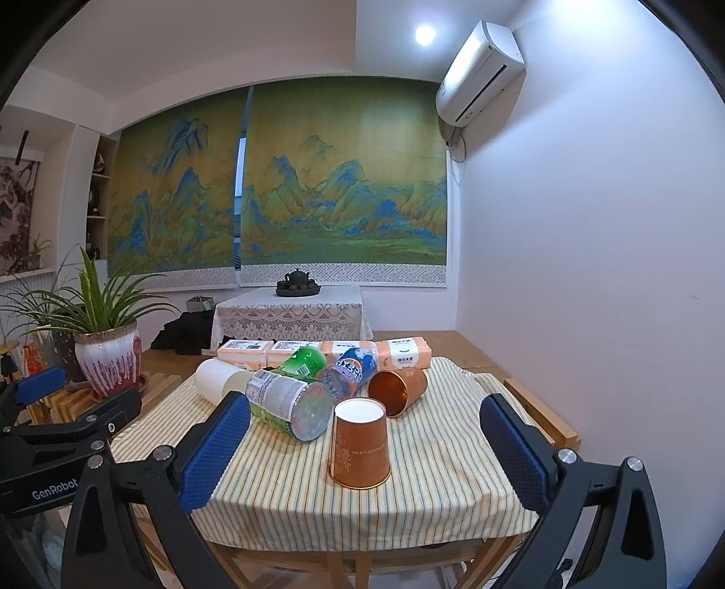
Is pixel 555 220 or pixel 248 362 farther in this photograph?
pixel 555 220

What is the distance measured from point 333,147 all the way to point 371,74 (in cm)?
70.3

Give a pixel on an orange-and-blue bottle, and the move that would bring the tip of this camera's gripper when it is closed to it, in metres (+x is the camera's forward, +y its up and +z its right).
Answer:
(349, 373), offset (0.302, -0.057, -0.024)

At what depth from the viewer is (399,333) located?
1.944 meters

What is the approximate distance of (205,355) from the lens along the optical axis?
1388 millimetres

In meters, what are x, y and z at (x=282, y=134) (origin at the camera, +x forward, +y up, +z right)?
(1.645, 1.284, -0.581)

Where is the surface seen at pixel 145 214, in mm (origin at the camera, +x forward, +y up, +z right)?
(1684, 816, -1803)

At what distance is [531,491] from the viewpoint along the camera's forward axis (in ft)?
0.197

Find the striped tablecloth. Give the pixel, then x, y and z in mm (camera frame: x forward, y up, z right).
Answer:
(408, 507), at (229, -194, 44)

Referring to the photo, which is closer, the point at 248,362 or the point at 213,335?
the point at 248,362

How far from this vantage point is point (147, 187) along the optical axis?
1.631 m

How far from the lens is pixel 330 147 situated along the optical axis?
1693 millimetres

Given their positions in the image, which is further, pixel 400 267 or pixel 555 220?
pixel 400 267

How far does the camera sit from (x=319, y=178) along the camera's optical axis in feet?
5.724

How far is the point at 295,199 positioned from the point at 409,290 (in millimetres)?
1019

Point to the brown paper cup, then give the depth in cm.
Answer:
(360,446), 25.2 cm

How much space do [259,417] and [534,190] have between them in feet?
4.121

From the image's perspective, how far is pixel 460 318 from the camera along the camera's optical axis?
6.249 ft

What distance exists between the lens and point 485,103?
115.1 cm

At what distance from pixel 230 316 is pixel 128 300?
855 millimetres

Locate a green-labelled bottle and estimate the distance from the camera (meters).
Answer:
[290, 403], 0.307 meters

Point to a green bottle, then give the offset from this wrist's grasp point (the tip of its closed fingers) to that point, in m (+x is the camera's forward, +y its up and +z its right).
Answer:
[303,359], offset (0.345, -0.044, -0.105)
